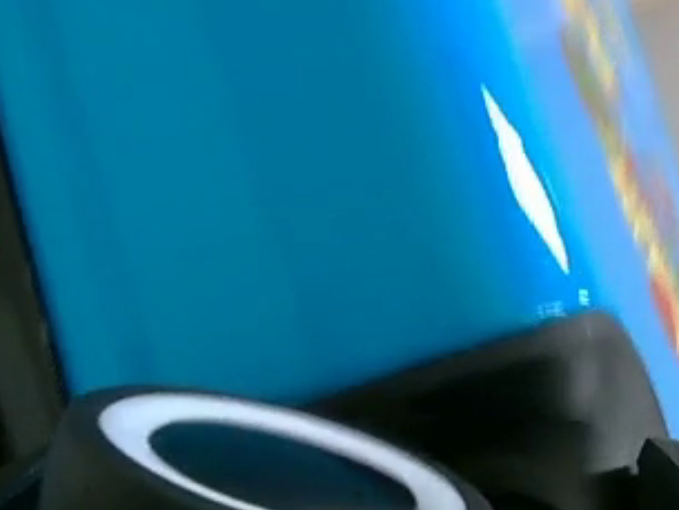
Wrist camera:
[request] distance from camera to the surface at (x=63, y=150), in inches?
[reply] About 6.7 inches
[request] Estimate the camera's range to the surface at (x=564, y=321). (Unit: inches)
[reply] About 5.5 inches
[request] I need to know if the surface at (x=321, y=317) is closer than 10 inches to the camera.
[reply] Yes
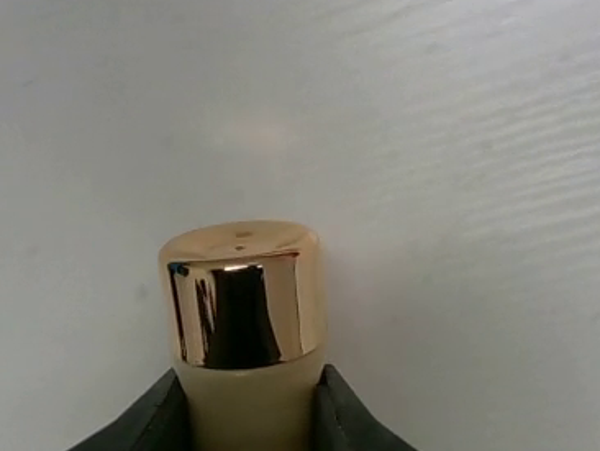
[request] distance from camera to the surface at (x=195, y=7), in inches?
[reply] About 6.6 inches
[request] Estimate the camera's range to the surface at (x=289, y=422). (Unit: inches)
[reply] About 5.1 inches
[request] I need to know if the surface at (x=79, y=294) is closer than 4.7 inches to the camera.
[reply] No
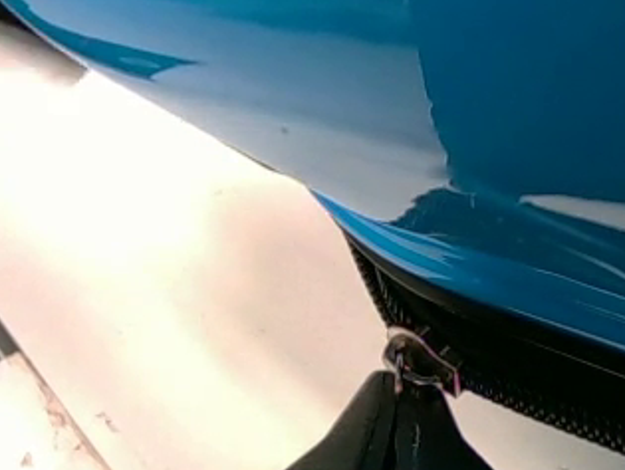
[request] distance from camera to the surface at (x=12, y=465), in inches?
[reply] About 13.8 inches
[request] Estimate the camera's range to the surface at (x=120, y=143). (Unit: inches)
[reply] About 14.4 inches
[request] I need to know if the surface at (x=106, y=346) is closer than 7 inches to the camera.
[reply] No
